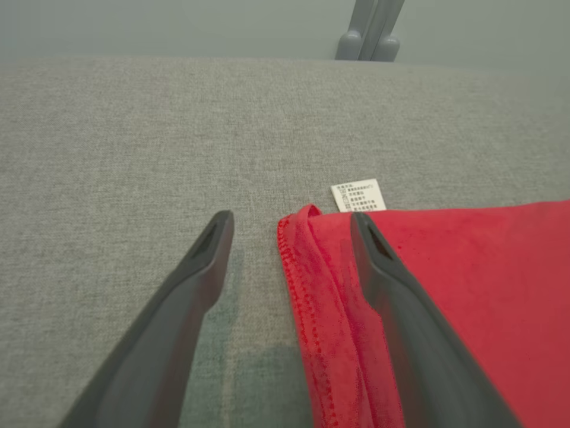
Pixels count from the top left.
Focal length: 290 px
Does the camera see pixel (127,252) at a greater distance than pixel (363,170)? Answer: No
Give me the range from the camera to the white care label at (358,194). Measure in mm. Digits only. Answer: 152
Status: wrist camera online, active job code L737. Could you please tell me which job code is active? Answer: The active job code is L737.
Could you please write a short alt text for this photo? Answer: Two dark gripper fingers reach toward the stitched corner of a red cloth on a grey fabric surface.
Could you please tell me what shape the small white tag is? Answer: Roughly rectangular
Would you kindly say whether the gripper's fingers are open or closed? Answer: Open
